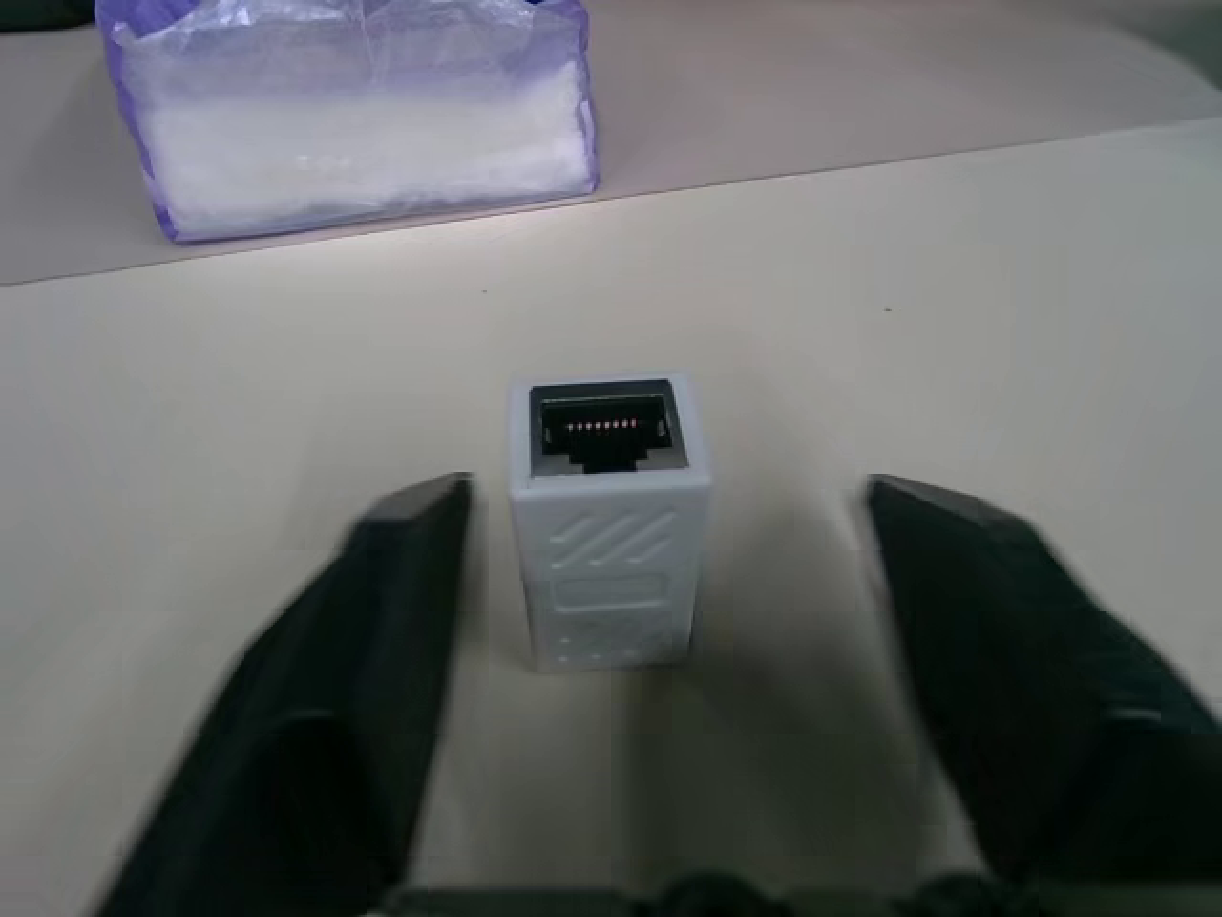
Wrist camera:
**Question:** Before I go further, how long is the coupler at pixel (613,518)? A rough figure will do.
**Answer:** ~4 centimeters.

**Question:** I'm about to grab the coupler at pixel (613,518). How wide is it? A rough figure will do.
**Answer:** ~2 centimeters.

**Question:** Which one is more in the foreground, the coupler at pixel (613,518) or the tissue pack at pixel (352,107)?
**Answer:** The coupler.

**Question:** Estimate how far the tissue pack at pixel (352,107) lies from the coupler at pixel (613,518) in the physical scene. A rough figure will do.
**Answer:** ~12 centimeters.

